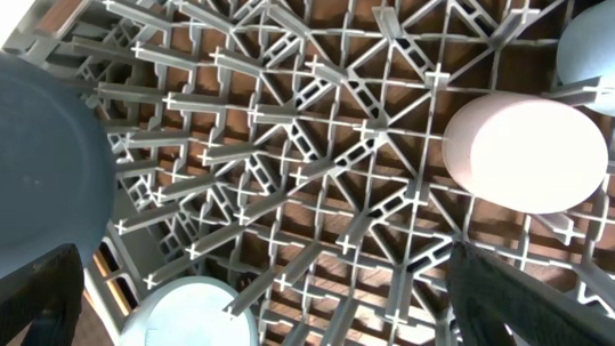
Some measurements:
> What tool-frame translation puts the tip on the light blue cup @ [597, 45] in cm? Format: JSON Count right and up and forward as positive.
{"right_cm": 18.4, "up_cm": 3.4, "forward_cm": 13.8}
